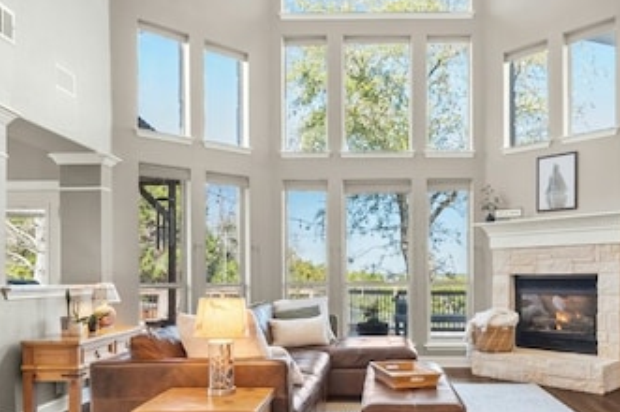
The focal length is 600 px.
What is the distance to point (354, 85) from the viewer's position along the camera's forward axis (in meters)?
8.10

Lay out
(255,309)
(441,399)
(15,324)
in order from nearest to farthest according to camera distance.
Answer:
(441,399) < (15,324) < (255,309)

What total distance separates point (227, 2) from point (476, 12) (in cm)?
311

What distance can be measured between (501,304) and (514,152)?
1856mm

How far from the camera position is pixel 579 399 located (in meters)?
5.28

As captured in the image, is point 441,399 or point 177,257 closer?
point 441,399

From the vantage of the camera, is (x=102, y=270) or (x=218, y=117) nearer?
(x=102, y=270)

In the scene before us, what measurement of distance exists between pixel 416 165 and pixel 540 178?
1.57 m

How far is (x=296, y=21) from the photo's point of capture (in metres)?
8.14

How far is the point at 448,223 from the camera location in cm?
770

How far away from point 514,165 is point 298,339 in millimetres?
3478

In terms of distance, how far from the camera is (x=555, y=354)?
20.8ft

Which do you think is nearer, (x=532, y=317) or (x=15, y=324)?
(x=15, y=324)

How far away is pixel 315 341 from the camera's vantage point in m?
5.86

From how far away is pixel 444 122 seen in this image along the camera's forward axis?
7865mm

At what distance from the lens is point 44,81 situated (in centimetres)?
553

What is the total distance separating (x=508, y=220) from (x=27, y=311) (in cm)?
509

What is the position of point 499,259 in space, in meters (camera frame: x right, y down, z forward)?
(2.32, 0.65, 7.17)

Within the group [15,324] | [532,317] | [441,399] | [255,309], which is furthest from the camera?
[532,317]

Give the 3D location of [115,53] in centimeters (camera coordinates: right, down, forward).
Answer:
(-203, -158, 691)

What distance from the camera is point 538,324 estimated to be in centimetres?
683

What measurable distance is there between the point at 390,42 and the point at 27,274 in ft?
17.0

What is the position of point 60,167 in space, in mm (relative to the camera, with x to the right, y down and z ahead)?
(-2546, -362, 6653)
